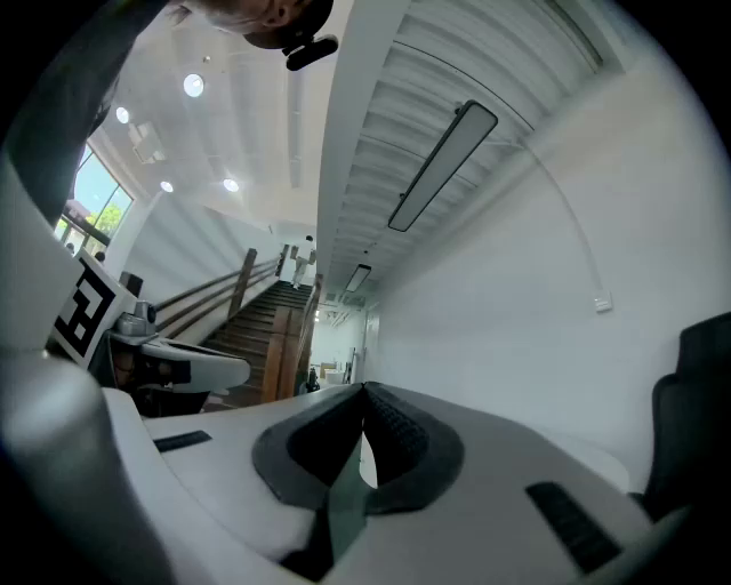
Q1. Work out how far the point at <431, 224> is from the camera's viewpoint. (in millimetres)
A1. About 2003 millimetres

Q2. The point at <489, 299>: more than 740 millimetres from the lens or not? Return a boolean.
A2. True

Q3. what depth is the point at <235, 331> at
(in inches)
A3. About 88.5 inches

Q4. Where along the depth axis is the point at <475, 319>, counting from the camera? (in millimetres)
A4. About 1229 millimetres

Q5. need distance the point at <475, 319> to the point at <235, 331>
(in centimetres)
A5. About 309.5 centimetres

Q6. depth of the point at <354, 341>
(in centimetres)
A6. About 459.0 centimetres

